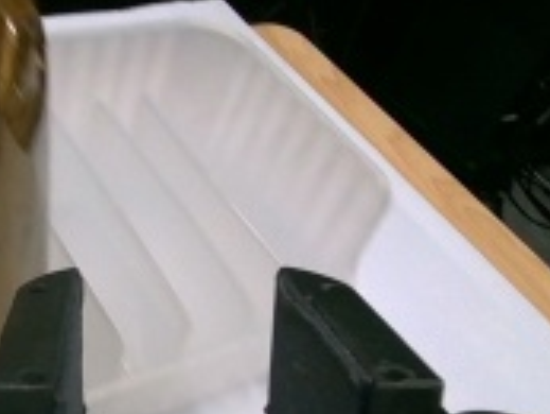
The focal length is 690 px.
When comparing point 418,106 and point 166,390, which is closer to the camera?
point 166,390

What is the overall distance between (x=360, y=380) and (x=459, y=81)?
64.30 inches

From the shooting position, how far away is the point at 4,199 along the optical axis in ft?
0.511

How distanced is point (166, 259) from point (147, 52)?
0.095 m

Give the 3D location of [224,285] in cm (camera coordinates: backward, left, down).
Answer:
(-31.5, 2.3, 3.5)

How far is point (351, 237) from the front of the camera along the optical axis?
28.5 cm

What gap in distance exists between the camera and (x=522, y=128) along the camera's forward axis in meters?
1.730

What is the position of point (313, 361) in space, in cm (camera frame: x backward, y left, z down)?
(-8.8, -0.5, 1.9)

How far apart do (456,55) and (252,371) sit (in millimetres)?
1446

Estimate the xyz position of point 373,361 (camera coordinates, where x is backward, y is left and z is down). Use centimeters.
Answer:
(-8.0, -1.1, 1.7)

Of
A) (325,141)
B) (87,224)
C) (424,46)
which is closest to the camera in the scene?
(325,141)

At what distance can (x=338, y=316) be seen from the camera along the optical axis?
3.56 inches

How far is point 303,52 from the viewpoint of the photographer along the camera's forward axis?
57.3 centimetres

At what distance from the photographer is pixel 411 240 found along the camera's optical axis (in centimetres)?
41.4

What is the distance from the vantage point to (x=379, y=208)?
27.7 centimetres

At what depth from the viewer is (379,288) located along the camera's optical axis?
1.234 ft

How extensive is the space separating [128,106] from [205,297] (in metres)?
0.096

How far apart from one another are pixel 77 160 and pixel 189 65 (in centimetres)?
6.8

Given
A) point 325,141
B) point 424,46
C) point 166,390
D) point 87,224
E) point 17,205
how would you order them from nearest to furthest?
point 17,205, point 166,390, point 325,141, point 87,224, point 424,46

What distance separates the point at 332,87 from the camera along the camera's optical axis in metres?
0.546

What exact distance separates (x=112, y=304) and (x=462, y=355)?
0.176 m

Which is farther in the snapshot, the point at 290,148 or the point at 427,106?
the point at 427,106
